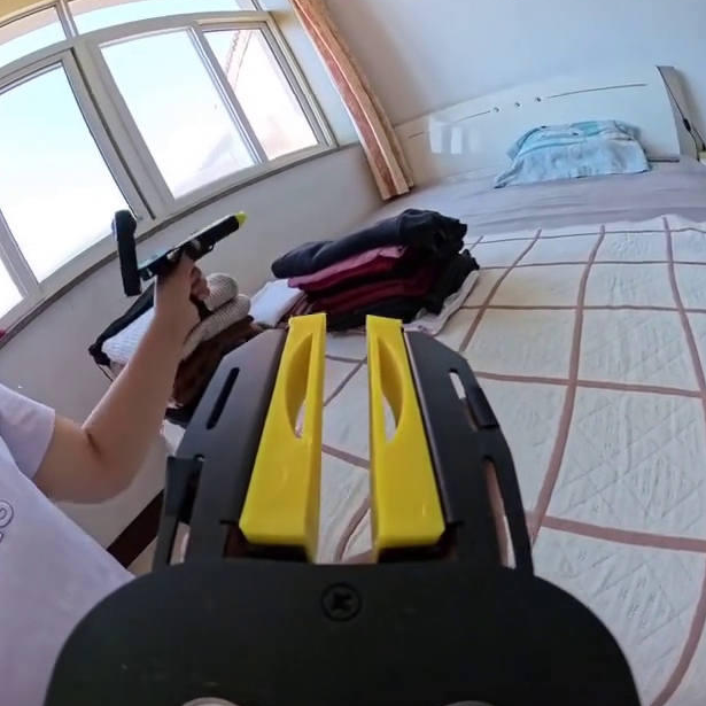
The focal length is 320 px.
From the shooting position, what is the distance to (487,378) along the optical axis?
46.6cm

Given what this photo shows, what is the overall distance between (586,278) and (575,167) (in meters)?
1.241

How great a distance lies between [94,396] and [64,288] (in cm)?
47.9

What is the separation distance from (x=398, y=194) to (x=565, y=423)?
2.292 metres

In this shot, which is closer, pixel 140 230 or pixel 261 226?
pixel 140 230

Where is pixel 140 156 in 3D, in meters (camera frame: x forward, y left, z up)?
(1.291, 1.114, 1.043)

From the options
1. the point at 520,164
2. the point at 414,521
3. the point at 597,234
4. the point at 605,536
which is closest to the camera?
the point at 414,521

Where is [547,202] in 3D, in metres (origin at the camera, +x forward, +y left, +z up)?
(1.064, -0.770, 0.600)

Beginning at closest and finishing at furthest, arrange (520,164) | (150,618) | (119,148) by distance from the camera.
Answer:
(150,618) → (119,148) → (520,164)

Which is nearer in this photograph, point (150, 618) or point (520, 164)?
point (150, 618)

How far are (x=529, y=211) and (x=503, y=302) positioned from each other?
2.277 ft

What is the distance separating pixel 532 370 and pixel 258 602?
1.594 ft

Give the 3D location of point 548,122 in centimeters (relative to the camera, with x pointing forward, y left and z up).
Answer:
(150.8, -123.7, 146.8)

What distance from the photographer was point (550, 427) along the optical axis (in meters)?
0.343

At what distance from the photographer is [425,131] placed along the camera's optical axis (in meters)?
2.069

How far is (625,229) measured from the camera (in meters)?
0.659

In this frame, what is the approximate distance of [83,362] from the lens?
107.4 centimetres

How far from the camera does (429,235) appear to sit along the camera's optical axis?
57.0cm

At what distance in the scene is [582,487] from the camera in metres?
0.265

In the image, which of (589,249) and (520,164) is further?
(520,164)

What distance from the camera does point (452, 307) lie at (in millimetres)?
639

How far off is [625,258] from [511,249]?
0.320 m

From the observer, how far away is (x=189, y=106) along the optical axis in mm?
1450
